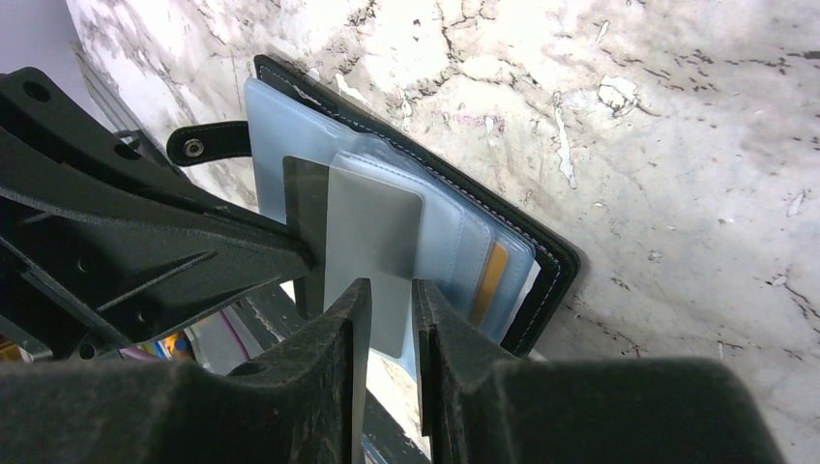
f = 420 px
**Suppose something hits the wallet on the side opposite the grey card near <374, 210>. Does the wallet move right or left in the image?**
Left.

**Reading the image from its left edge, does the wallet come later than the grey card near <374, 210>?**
Yes.

